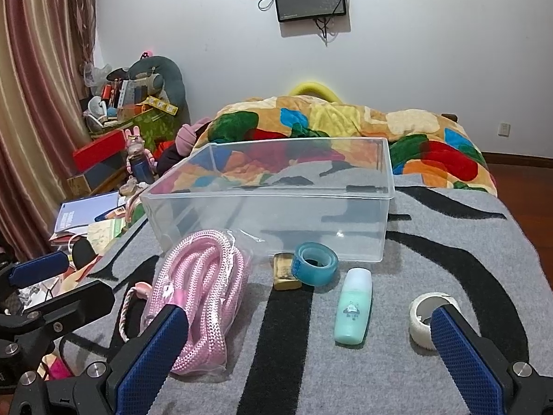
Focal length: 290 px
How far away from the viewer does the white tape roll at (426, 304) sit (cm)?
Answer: 19.1
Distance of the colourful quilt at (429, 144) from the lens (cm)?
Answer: 70.4
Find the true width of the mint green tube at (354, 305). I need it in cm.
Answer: 2.4
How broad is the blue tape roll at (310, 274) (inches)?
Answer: 1.4
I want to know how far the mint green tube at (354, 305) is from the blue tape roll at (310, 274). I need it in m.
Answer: 0.048
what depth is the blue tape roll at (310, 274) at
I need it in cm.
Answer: 23.5
